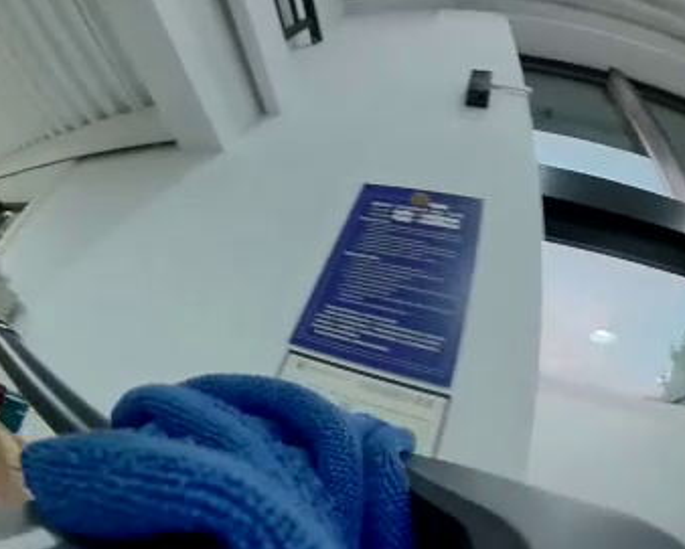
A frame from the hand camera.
the depth at the point at 611,402 (mm)? Answer: approximately 661 millimeters
Of the point at 503,215 and the point at 363,373, which has the smaller depth? Answer: the point at 363,373
Could you tell me how far apart the point at 420,39 and the point at 363,373 really are (mm)? Answer: approximately 1813 millimeters
Depth to the point at 578,250, please. In mm, please. Answer: approximately 979 millimeters
the point at 167,47 or the point at 420,39 nearer to camera Answer: the point at 167,47
